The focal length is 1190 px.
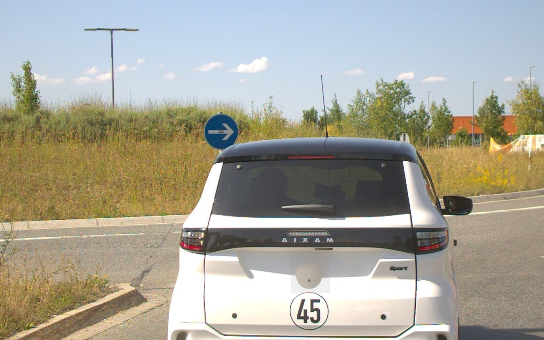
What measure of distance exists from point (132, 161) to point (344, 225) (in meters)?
16.7

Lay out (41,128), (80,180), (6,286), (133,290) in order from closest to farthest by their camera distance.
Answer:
(6,286) < (133,290) < (80,180) < (41,128)

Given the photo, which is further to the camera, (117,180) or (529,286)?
(117,180)

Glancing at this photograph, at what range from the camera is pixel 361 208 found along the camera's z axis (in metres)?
5.92

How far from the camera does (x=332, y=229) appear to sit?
592 centimetres

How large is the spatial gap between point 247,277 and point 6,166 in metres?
16.7

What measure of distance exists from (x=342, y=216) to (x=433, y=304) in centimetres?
62

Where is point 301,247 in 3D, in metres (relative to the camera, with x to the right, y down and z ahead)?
(0.15, 0.37, 5.83)

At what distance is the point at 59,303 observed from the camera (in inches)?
364

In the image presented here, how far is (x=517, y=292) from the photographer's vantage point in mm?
10447

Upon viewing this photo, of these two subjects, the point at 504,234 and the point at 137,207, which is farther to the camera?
the point at 137,207

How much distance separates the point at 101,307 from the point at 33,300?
55cm

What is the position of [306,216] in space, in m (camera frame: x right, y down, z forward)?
(0.17, 0.23, 5.91)

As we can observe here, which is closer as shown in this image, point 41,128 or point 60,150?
point 60,150

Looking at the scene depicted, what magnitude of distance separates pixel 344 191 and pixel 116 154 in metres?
17.9

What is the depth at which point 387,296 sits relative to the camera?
587cm

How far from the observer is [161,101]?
27002 mm

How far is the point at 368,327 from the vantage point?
584 centimetres

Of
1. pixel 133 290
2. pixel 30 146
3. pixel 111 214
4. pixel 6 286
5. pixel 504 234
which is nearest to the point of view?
pixel 6 286

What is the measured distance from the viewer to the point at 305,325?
230 inches

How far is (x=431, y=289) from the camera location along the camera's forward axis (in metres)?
5.89

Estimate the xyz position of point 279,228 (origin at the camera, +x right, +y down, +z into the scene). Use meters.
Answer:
(0.04, 0.29, 5.93)

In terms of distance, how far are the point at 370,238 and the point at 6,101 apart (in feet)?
76.9
